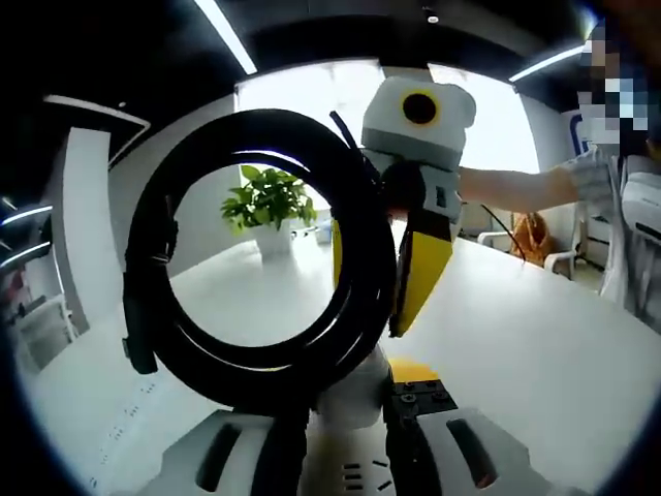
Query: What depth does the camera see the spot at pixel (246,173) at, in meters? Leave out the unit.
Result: 0.753
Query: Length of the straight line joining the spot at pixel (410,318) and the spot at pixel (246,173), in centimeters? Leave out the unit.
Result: 85.2
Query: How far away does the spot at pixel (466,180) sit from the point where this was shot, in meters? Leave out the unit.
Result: 0.224
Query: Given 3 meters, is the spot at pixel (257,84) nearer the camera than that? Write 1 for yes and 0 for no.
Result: 1
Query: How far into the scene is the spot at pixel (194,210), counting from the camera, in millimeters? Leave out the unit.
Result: 1922
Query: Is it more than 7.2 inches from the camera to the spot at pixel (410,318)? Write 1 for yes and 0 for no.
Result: 0
